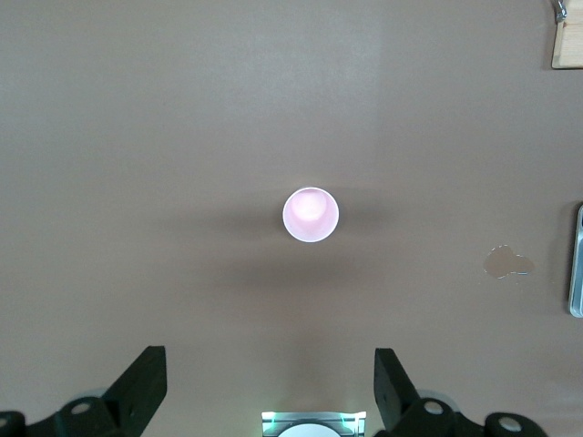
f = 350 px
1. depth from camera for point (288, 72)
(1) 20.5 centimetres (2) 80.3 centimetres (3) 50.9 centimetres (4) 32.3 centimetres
(3)
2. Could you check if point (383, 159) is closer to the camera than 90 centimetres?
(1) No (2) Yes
(2)
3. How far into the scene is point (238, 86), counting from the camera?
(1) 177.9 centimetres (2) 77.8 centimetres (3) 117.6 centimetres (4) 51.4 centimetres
(4)
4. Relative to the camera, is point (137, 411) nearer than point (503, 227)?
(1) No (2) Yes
(2)
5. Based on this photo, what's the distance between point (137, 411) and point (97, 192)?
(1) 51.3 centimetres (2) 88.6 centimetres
(1)
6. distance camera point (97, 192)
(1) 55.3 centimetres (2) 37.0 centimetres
(1)
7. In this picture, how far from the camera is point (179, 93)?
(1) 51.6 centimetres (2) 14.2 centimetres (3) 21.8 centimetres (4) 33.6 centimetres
(1)
